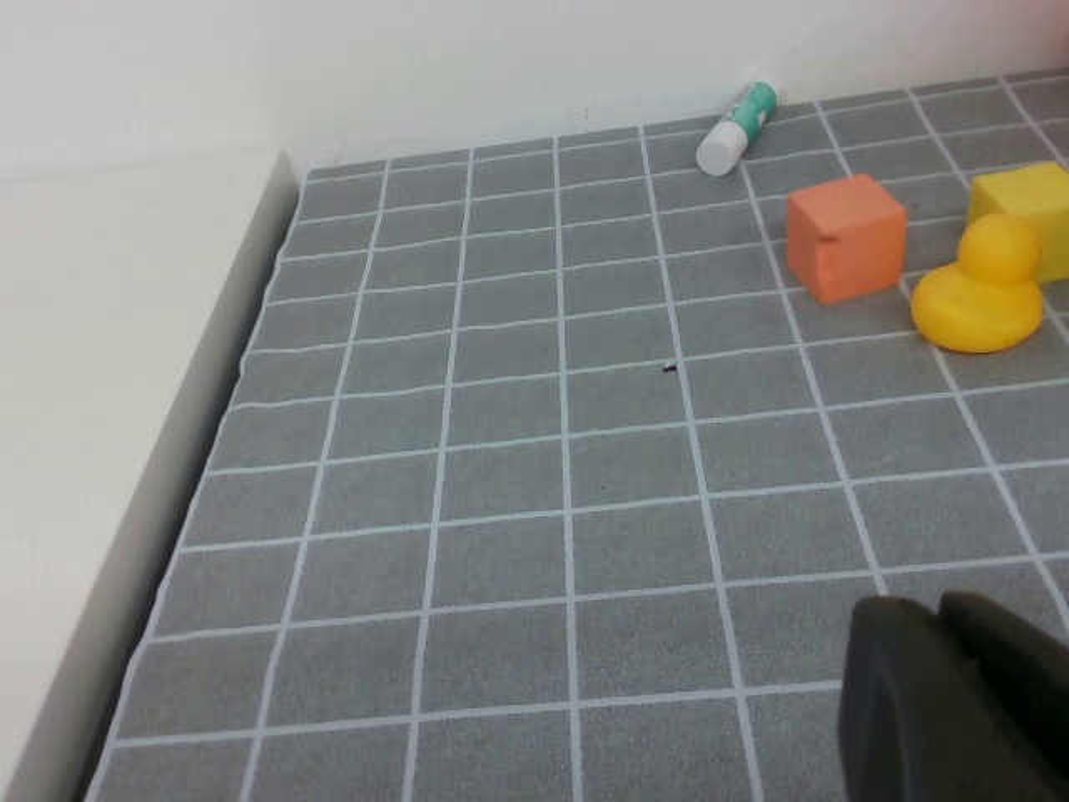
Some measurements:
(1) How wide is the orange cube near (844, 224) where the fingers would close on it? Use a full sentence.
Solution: In reality, the orange cube near (844, 224) is 5.5 centimetres wide.
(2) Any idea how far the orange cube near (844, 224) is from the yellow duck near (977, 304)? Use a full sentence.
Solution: The 3D distance between the orange cube near (844, 224) and the yellow duck near (977, 304) comes to 6.5 centimetres.
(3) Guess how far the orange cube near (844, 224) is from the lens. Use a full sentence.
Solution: From where the picture was taken, the orange cube near (844, 224) is about 43.4 centimetres away.
